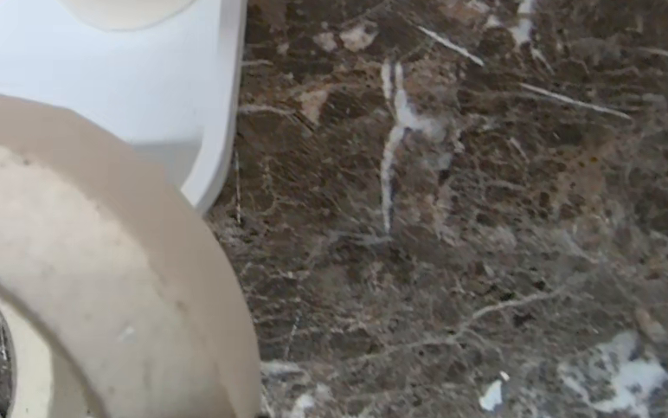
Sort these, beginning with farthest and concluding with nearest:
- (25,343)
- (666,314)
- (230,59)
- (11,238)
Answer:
1. (666,314)
2. (25,343)
3. (230,59)
4. (11,238)

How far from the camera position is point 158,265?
0.078 metres

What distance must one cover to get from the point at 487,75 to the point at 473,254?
2.79 inches

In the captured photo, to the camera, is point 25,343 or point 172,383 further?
point 25,343

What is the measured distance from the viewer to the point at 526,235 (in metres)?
0.261

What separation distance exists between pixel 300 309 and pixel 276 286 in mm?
13

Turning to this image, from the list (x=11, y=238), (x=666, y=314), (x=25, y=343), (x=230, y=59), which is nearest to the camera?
(x=11, y=238)

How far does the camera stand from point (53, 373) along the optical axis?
22.7cm

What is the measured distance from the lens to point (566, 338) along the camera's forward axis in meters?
0.257

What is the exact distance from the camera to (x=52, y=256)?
2.93 inches

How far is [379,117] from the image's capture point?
26.9 cm

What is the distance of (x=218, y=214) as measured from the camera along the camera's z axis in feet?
0.878

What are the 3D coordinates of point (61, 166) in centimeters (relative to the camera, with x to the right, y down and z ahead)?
(-3.8, -0.5, 7.4)

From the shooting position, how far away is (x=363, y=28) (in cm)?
27.4

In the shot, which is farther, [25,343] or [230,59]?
[25,343]

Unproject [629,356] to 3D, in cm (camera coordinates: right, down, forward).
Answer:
(10.2, 4.8, 25.6)

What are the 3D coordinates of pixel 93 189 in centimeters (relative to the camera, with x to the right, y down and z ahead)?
(-3.3, -0.2, 7.6)

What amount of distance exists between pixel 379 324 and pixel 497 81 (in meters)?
0.108

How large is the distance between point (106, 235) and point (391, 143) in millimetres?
202

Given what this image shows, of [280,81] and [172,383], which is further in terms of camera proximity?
[280,81]

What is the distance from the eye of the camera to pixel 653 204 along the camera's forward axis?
0.261 meters

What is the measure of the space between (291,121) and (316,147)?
0.016 meters

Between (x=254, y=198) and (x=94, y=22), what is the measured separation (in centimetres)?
11.7
